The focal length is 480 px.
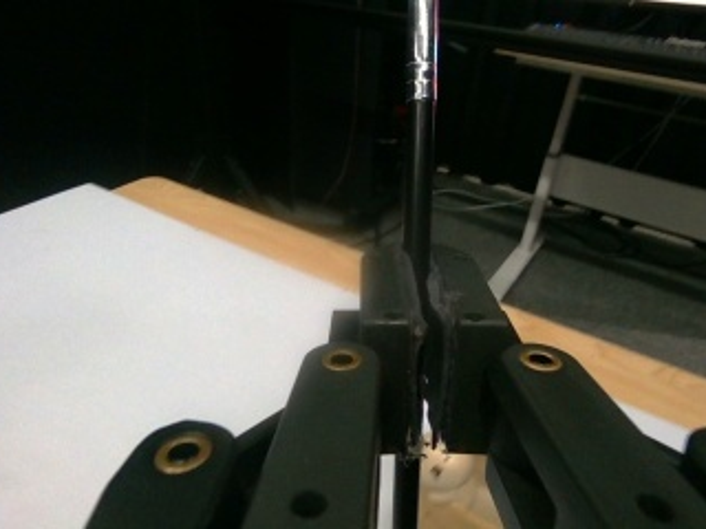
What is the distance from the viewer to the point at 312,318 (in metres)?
0.437

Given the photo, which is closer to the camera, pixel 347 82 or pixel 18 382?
pixel 18 382

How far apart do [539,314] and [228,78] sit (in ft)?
4.043

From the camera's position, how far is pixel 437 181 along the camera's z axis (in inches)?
88.80

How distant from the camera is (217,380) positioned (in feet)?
1.215

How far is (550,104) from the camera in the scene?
6.248ft

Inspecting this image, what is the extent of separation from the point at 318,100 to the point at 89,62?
638mm

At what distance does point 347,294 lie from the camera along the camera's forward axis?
18.48 inches

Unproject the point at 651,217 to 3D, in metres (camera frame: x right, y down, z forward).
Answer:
(0.941, -0.149, 1.477)

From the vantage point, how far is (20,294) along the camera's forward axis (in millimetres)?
438

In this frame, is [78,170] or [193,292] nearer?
[193,292]

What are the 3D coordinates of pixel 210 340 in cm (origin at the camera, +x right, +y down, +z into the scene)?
(-11.9, 6.4, 40.6)

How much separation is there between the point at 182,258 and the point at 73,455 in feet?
0.752

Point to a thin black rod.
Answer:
(420, 142)

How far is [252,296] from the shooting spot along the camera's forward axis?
1.502 ft

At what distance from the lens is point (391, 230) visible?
1.834 meters

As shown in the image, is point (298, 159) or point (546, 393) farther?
point (298, 159)

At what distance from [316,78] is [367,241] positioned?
1.923ft
